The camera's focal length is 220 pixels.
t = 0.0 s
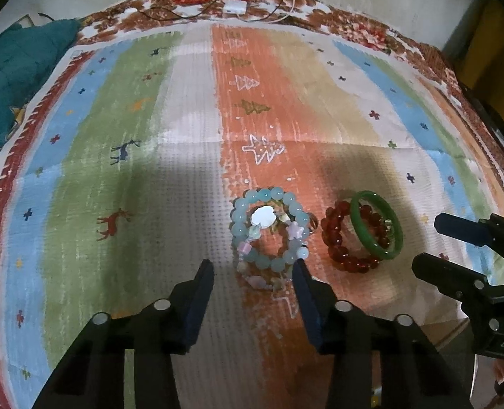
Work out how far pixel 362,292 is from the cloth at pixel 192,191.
16.9 cm
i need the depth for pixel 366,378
3.9 cm
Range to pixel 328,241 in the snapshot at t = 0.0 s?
17.4 cm
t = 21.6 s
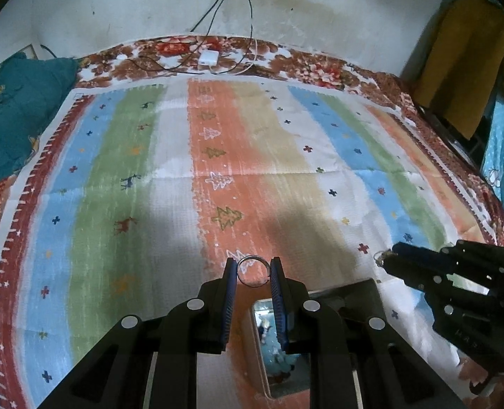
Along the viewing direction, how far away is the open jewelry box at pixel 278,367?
18.3 cm
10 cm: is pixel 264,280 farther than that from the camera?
yes
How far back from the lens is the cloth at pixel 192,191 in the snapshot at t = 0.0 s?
17.9 cm
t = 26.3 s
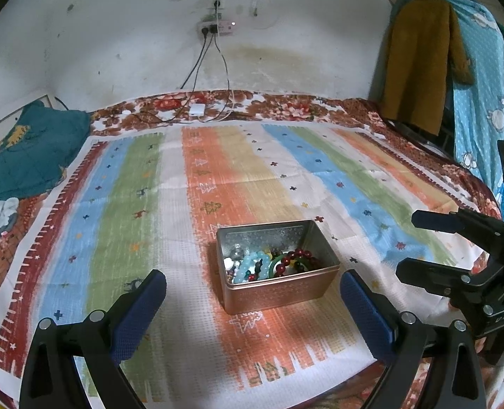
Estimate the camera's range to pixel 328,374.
17.9 cm
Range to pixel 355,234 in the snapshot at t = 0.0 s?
18.2 cm
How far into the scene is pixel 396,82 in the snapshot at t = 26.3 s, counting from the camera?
96.6 cm
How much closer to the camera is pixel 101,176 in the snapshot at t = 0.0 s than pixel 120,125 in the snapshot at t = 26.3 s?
59.5 cm
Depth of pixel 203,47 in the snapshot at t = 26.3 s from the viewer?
87.2 cm
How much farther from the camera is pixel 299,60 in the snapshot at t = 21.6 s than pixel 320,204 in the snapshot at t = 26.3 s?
32.5 cm
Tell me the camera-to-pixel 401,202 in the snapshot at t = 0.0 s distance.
20.9 cm
